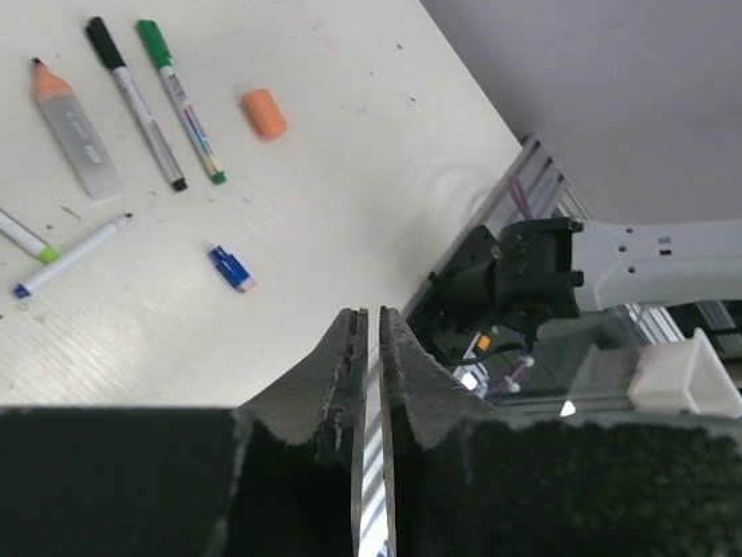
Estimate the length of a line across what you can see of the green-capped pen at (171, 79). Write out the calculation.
Actual size ≈ 13.9 cm
Endpoints: (144, 20), (219, 183)
Apparent size = sqrt((219 - 144)^2 + (183 - 20)^2) = 179 px
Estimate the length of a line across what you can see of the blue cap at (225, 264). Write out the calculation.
Actual size ≈ 4.0 cm
Endpoints: (211, 250), (249, 287)
Apparent size = sqrt((249 - 211)^2 + (287 - 250)^2) = 53 px
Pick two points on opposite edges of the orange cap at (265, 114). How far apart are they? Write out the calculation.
Actual size ≈ 4.3 cm
Endpoints: (253, 91), (277, 136)
Apparent size = sqrt((277 - 253)^2 + (136 - 91)^2) = 51 px
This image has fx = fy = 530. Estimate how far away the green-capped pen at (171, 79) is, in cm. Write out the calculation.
Distance from the camera = focal length * actual size / apparent size = 530 * 13.9 / 179 = 41.2 cm
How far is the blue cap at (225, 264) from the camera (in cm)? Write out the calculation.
Distance from the camera = focal length * actual size / apparent size = 530 * 4.0 / 53 = 40.0 cm
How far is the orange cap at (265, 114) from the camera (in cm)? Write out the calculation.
Distance from the camera = focal length * actual size / apparent size = 530 * 4.3 / 51 = 44.7 cm
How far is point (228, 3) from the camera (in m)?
0.47
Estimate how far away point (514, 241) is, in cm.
44.6
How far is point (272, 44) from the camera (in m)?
0.49
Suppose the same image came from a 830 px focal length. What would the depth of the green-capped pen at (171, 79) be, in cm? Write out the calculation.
Distance from the camera = focal length * actual size / apparent size = 830 * 13.9 / 179 = 64.5 cm
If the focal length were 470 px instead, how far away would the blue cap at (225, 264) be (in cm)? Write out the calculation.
Distance from the camera = focal length * actual size / apparent size = 470 * 4.0 / 53 = 35.5 cm
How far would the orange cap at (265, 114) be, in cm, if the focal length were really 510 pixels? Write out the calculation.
Distance from the camera = focal length * actual size / apparent size = 510 * 4.3 / 51 = 43.0 cm
